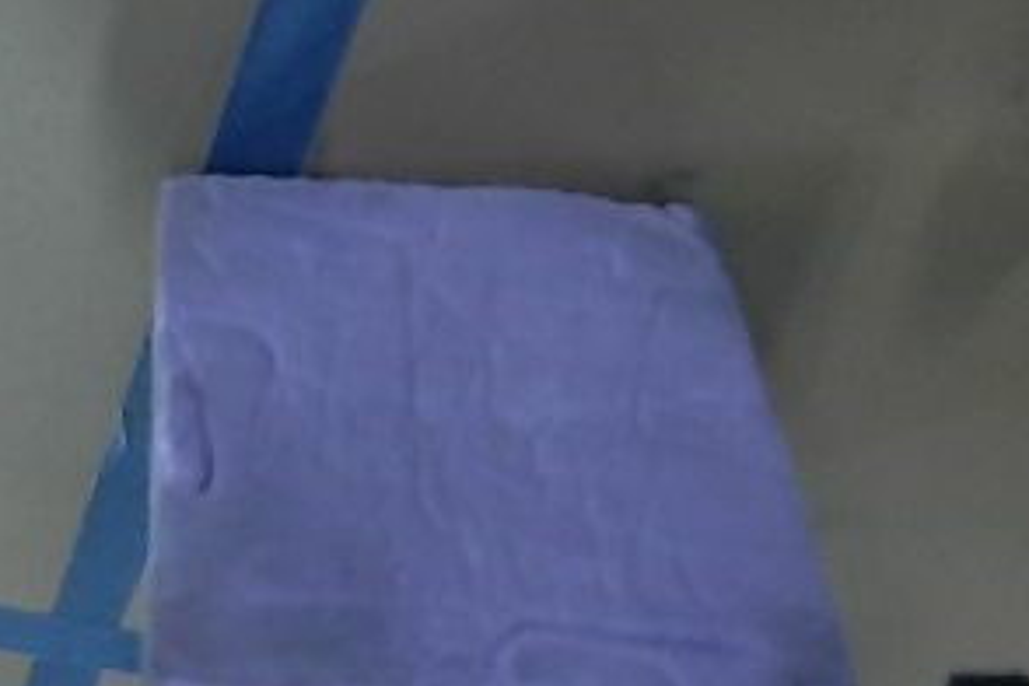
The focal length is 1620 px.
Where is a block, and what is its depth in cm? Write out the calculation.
Pixel: (477, 519)
Edge pixels: (149, 574), (828, 591)
Apparent size = √((828 − 149)² + (591 − 574)²) = 679 px
True size ≈ 5.7 cm
Depth = focal length × true size / apparent size = 1620 × 5.7 / 679 = 13.6 cm
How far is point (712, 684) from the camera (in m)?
0.128
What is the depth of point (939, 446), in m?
0.202
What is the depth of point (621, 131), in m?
0.172
